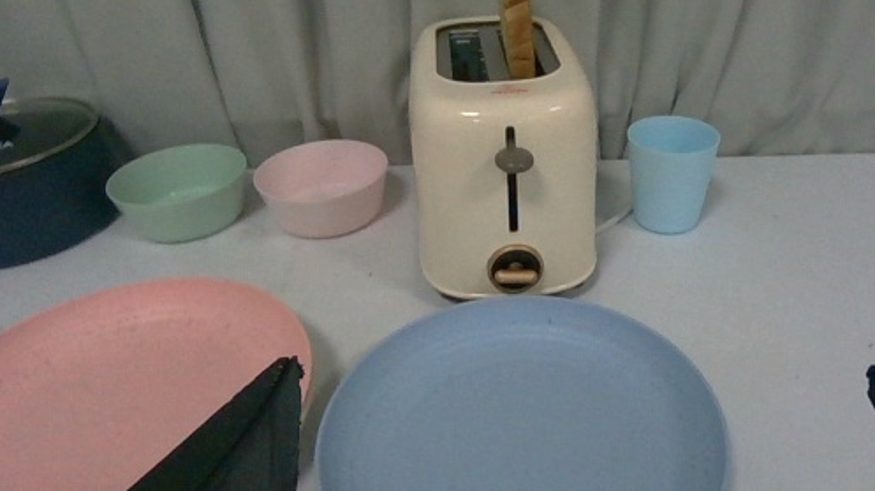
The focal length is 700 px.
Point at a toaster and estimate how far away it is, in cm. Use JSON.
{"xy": [504, 146], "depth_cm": 45.6}
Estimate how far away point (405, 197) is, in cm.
66.5
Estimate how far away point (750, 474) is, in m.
0.391
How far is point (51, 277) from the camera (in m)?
0.576
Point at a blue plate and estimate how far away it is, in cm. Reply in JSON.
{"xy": [523, 451], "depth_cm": 40.2}
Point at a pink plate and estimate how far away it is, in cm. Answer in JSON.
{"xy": [76, 398], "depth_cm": 44.6}
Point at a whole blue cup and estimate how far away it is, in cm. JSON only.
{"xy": [661, 164], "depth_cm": 56.5}
